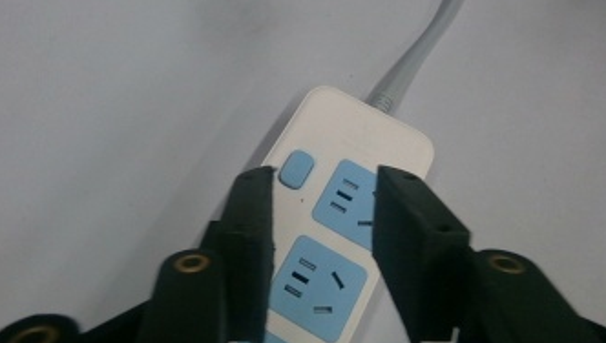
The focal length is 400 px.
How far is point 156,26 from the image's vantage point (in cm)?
24.6

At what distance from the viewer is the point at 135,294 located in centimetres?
18.9

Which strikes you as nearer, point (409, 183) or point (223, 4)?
point (409, 183)

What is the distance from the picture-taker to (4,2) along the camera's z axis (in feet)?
0.79

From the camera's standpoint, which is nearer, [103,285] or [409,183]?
[409,183]

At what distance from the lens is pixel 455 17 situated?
26.9 cm

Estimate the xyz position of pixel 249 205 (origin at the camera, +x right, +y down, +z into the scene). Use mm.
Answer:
(-12, 7, 87)

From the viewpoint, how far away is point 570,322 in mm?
57

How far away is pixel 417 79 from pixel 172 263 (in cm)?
21.5

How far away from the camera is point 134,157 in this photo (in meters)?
0.21

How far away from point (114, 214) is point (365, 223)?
0.13m

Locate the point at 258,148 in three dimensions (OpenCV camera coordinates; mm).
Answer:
(-25, -13, 223)

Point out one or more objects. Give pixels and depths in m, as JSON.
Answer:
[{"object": "blue switch", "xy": [296, 170], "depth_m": 0.187}]

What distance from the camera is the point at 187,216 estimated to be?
0.20 meters

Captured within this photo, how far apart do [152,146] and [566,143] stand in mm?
243

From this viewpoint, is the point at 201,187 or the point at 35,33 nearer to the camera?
the point at 201,187

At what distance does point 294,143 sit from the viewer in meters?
0.19

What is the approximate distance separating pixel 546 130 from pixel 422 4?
114 millimetres
